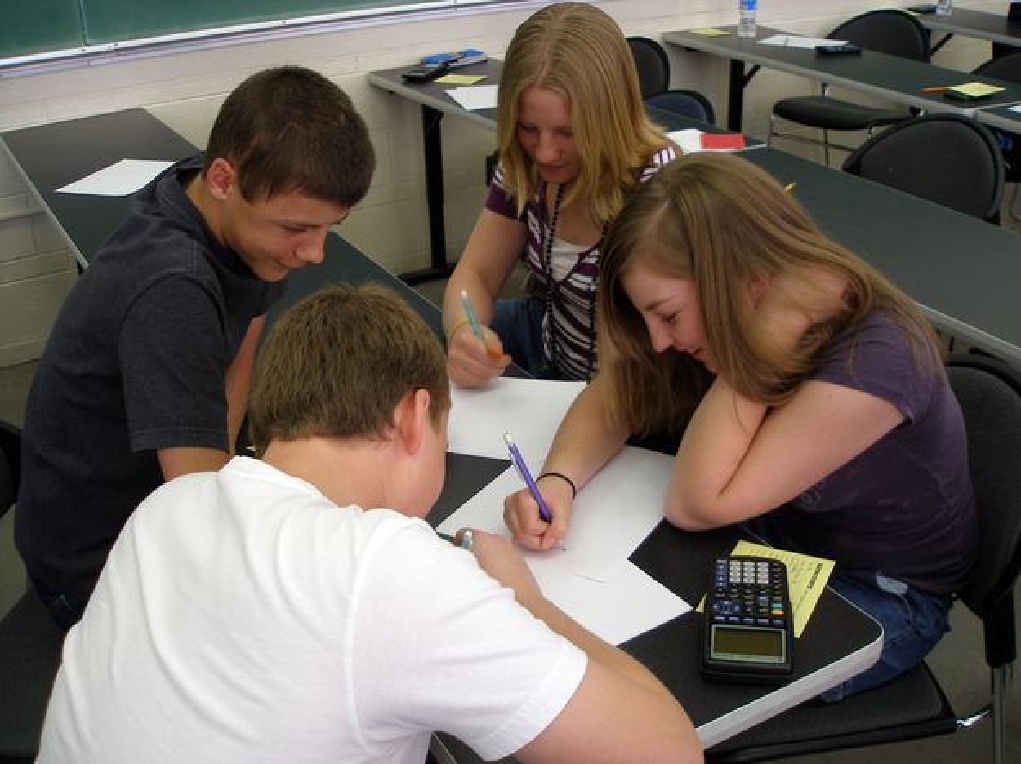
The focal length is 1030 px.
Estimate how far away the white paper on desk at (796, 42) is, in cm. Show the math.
Endpoints: (764, 37), (840, 45)
Actual size ≈ 34.0 cm
Size in the image = √((840 - 764)² + (45 - 37)²) = 76 px
Distance = focal length · actual size / size in the image = 1030 · 34.0 / 76 = 460.8 cm
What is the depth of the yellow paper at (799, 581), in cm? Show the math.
Endpoints: (730, 553), (820, 597)
Actual size ≈ 12.6 cm
Size in the image = √((820 - 730)² + (597 - 553)²) = 100 px
Distance = focal length · actual size / size in the image = 1030 · 12.6 / 100 = 129.8 cm
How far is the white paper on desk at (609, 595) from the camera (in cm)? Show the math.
Endpoints: (527, 558), (692, 607)
Actual size ≈ 21.0 cm
Size in the image = √((692 - 527)² + (607 - 558)²) = 172 px
Distance = focal length · actual size / size in the image = 1030 · 21.0 / 172 = 125.8 cm
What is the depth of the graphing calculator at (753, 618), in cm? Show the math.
Endpoints: (747, 555), (747, 680)
Actual size ≈ 14.3 cm
Size in the image = 680 - 555 = 125 px
Distance = focal length · actual size / size in the image = 1030 · 14.3 / 125 = 117.8 cm
